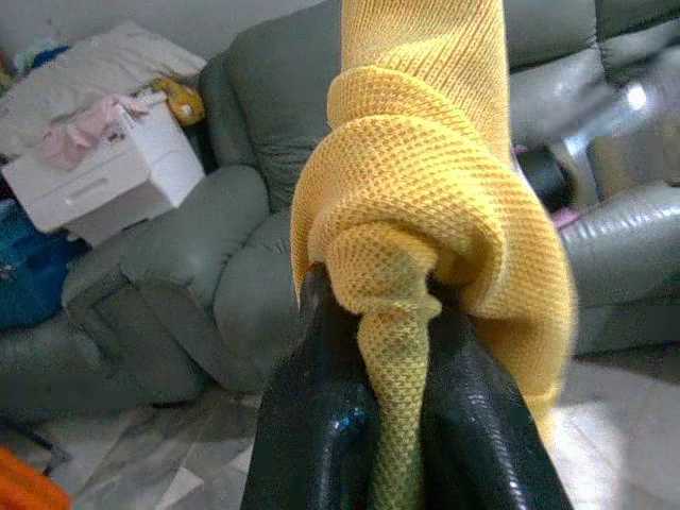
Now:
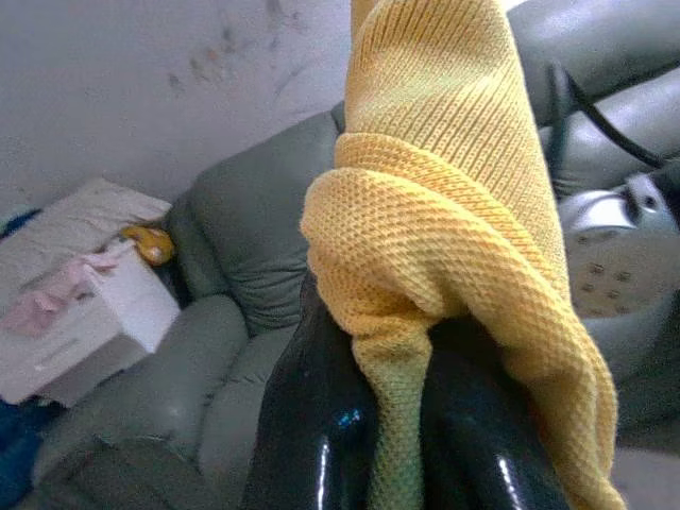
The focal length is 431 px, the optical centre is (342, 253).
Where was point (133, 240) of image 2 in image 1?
[164, 93]
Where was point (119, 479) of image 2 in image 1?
[138, 315]
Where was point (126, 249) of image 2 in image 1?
[158, 100]
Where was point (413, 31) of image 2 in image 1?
out of view
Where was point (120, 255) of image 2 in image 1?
[151, 105]
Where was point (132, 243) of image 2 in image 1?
[163, 96]
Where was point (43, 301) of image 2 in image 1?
[74, 135]
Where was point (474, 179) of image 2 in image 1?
moved
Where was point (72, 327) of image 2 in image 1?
[102, 167]
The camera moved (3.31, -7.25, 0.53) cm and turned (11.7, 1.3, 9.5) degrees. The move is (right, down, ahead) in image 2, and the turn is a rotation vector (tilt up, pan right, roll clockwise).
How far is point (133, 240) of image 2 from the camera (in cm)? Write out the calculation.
Match in image 1: (164, 93)
Lens distortion: small
Corrected for the turn = (164, 93) rotated by (-11.7, -1.3, -9.5) degrees = (145, 216)
Disparity in y = 216 - 240 = -24 px
Pixels from centre = 216 - 253 = -37 px
Depth = (focal length · move down - pixels from centre · move ahead) / disparity = (431 · (-7.25) - (-37) · 0.53) / (-24) = (-3124.75 - (-19.61)) / (-24) = -3105.14 / (-24) = 129.4 cm
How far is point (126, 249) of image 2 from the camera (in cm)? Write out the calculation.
Match in image 1: (158, 100)
Lens distortion: small
Corrected for the turn = (158, 100) rotated by (-11.7, -1.3, -9.5) degrees = (139, 224)
Disparity in y = 224 - 249 = -25 px
Pixels from centre = 224 - 253 = -29 px
Depth = (focal length · move down - pixels from centre · move ahead) / disparity = (431 · (-7.25) - (-29) · 0.53) / (-25) = (-3124.75 - (-15.37)) / (-25) = -3109.38 / (-25) = 124.4 cm
